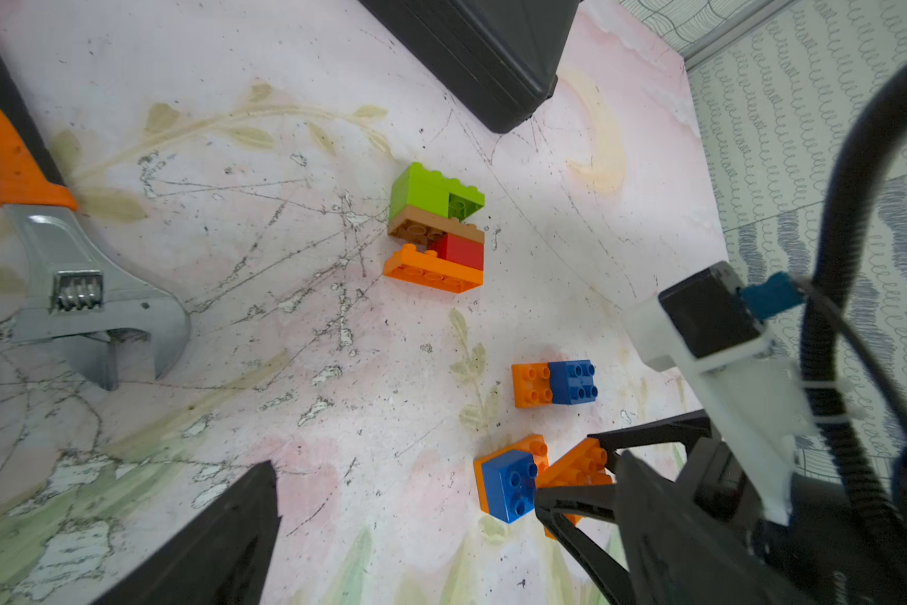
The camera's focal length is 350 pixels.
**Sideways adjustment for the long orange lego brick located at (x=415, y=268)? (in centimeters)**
left 2.1 cm

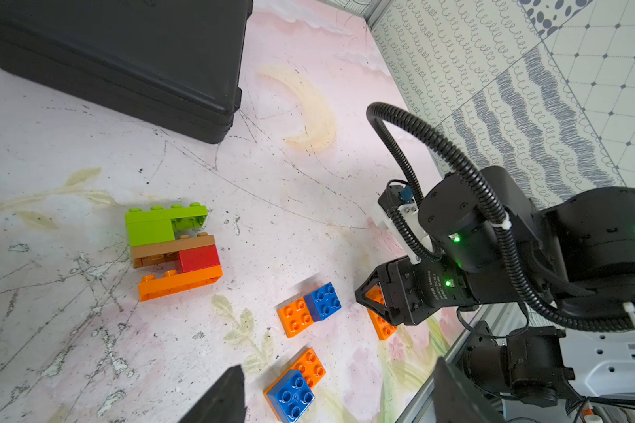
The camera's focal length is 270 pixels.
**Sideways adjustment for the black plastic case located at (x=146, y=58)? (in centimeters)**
left 17.5 cm

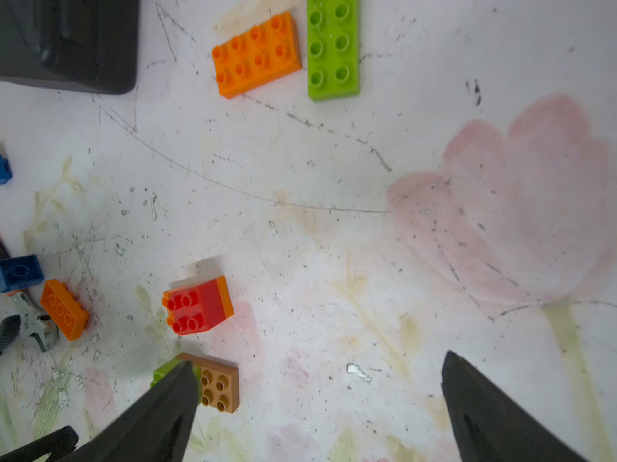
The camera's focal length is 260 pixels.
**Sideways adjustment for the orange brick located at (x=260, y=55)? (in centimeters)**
left 4.0 cm

